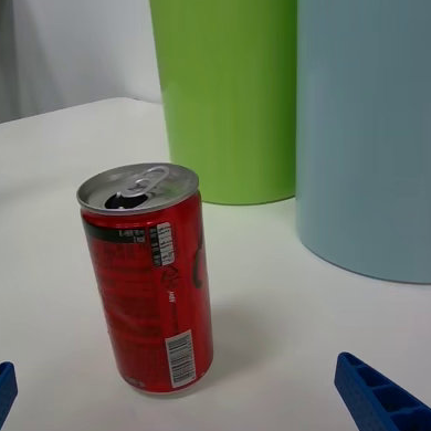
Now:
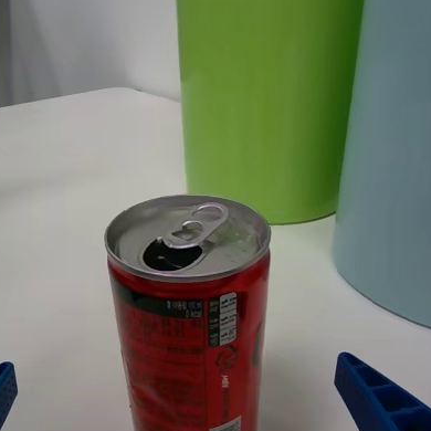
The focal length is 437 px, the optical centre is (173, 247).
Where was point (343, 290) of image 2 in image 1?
[301, 253]
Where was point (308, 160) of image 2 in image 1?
[272, 146]
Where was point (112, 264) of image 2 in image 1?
[82, 211]
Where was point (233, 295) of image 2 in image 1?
[167, 224]
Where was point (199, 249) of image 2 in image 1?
[145, 196]
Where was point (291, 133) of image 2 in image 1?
[254, 122]
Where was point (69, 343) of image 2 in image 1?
[66, 303]
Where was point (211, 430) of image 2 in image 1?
[167, 340]
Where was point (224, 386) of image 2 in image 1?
[172, 301]
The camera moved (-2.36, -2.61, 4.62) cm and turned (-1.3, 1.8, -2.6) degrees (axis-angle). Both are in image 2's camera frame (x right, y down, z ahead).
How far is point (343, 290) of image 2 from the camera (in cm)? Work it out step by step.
Same point in image 1: (301, 253)
Lens distortion: small
Corrected for the turn = (301, 253) rotated by (1.3, -1.8, 2.6) degrees = (286, 249)
Disparity in x = 286 - 343 = -57 px
Pixels from centre = 286 - 173 = 113 px
Depth = (focal length * move right - pixels from centre * move ahead) / disparity = (437 * (-2.36) - 113 * 4.62) / (-57) = (-1031.32 - 522.06) / (-57) = -1553.38 / (-57) = 27.3 cm
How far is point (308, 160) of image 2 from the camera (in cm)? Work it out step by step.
Same point in image 1: (272, 146)
Lens distortion: small
Corrected for the turn = (272, 146) rotated by (1.3, -1.8, 2.6) degrees = (263, 141)
Disparity in x = 263 - 308 = -45 px
Pixels from centre = 263 - 173 = 90 px
Depth = (focal length * move right - pixels from centre * move ahead) / disparity = (437 * (-2.36) - 90 * 4.62) / (-45) = (-1031.32 - 415.8) / (-45) = -1447.12 / (-45) = 32.2 cm
